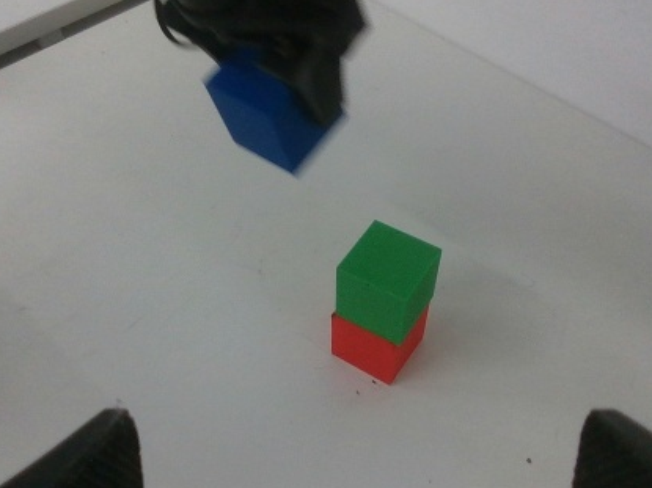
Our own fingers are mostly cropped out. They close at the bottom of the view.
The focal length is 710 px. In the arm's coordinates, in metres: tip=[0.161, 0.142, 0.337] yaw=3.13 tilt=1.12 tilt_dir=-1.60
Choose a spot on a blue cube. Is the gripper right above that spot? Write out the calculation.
Blue cube: at (272, 109)
Going straight down, the gripper lands: below the image
Gap right in the image ≈ -0.027 m
Gap up in the image ≈ 0.252 m
Image right, in the arm's axes = (cos(yaw), sin(yaw)) = (cos(3.13), sin(3.13)) = (-1.000, 0.012)
Image up, in the arm's axes = (-sin(yaw), cos(yaw)) = (-0.012, -1.000)
Move = gap right × image right + gap up × image up = -0.027 × (-1.000, 0.012) + 0.252 × (-0.012, -1.000) = (0.024, -0.252) m
Goal = tip + move = (0.161, 0.142) + (0.024, -0.252) = (0.185, -0.110) m
Length of the move = √(0.024² + (-0.252)²) = 0.253 m
Lined up (within 0.02 m)? 0.253 ≥ 0.02, so no
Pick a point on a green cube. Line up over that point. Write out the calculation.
Green cube: at (388, 275)
Going straight down, the gripper lands: below the image
Gap right in the image ≈ 0.043 m
Gap up in the image ≈ 0.248 m
Image right, in the arm's axes = (cos(yaw), sin(yaw)) = (cos(3.13), sin(3.13)) = (-1.000, 0.012)
Image up, in the arm's axes = (-sin(yaw), cos(yaw)) = (-0.012, -1.000)
Move = gap right × image right + gap up × image up = 0.043 × (-1.000, 0.012) + 0.248 × (-0.012, -1.000) = (-0.046, -0.247) m
Goal = tip + move = (0.161, 0.142) + (-0.046, -0.247) = (0.115, -0.105) m
Length of the move = √((-0.046)² + (-0.247)²) = 0.251 m
Lined up before the move (within 0.02 m)? 0.251 ≥ 0.02, so no
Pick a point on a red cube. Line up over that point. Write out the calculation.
Red cube: at (373, 342)
Going straight down, the gripper lands: below the image
Gap right in the image ≈ 0.038 m
Gap up in the image ≈ 0.242 m
Image right, in the arm's axes = (cos(yaw), sin(yaw)) = (cos(3.13), sin(3.13)) = (-1.000, 0.012)
Image up, in the arm's axes = (-sin(yaw), cos(yaw)) = (-0.012, -1.000)
Move = gap right × image right + gap up × image up = 0.038 × (-1.000, 0.012) + 0.242 × (-0.012, -1.000) = (-0.041, -0.242) m
Goal = tip + move = (0.161, 0.142) + (-0.041, -0.242) = (0.120, -0.100) m
Length of the move = √((-0.041)² + (-0.242)²) = 0.245 m
Lined up before the move (within 0.02 m)? 0.245 ≥ 0.02, so no
